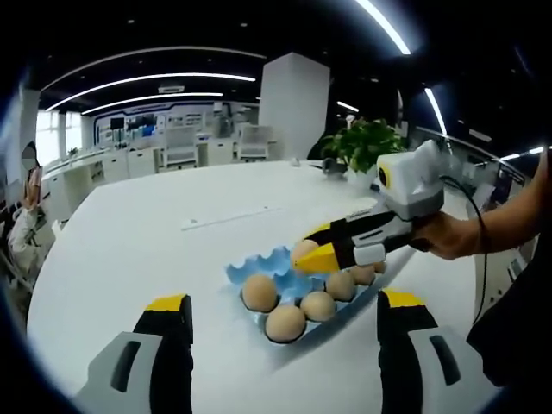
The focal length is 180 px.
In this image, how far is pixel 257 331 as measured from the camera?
19.1 centimetres

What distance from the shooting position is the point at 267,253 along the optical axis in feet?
1.12

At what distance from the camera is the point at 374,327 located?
0.641 feet

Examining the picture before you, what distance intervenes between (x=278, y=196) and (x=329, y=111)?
11.653ft

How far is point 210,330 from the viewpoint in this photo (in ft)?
0.59

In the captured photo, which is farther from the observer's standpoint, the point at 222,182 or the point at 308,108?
the point at 308,108

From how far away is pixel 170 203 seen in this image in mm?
485

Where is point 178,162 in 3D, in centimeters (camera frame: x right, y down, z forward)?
(-136.7, -63.2, 210.3)

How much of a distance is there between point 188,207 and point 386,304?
0.52 meters

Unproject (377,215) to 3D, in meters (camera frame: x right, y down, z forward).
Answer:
(0.119, 0.006, 0.208)

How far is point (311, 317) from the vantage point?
0.18m

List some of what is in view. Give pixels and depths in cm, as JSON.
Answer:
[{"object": "blue egg tray", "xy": [259, 266], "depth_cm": 27.0}]

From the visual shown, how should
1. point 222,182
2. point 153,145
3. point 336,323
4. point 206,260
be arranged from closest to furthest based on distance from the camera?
1. point 336,323
2. point 206,260
3. point 222,182
4. point 153,145

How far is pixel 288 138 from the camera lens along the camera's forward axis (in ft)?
9.98

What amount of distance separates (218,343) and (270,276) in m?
0.12

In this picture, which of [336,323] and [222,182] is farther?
[222,182]

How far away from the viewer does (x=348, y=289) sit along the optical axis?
0.21m

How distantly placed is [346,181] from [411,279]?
0.68 m
